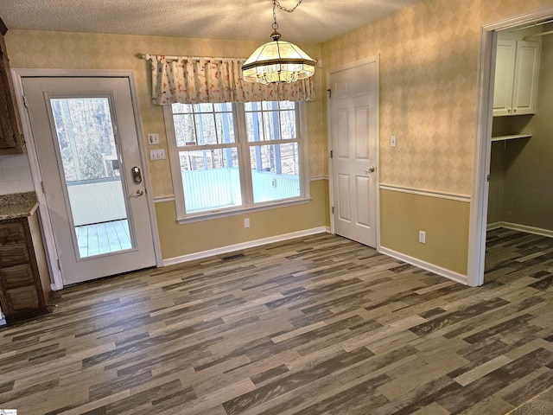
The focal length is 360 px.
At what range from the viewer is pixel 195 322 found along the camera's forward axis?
283 cm

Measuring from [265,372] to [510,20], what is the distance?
2.91 m

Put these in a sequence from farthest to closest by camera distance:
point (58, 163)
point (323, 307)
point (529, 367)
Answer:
point (58, 163) > point (323, 307) > point (529, 367)

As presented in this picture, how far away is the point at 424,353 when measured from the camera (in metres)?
2.28

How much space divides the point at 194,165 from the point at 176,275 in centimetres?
123

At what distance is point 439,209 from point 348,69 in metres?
1.91

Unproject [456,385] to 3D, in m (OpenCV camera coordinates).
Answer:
(0.99, 0.98, 1.99)

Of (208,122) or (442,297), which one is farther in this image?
(208,122)

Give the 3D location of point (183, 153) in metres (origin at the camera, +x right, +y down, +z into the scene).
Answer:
(-1.03, -0.60, 4.01)

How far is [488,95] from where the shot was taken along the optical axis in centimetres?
283

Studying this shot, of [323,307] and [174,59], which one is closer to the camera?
[323,307]

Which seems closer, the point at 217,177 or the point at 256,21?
the point at 256,21

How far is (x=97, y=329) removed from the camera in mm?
2822

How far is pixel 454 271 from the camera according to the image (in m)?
3.29

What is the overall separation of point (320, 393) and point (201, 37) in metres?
3.55

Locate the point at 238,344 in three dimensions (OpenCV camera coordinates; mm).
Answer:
(-267, 950, 2512)

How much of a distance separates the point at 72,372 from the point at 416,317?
2.39 m

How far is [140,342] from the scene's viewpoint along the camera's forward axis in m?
2.61

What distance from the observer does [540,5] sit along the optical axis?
2381 millimetres

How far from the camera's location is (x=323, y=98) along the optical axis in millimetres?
4641

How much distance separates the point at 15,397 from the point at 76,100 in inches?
101

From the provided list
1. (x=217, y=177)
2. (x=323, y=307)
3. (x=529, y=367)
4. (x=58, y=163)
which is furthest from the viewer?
(x=217, y=177)

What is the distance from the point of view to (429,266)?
354cm
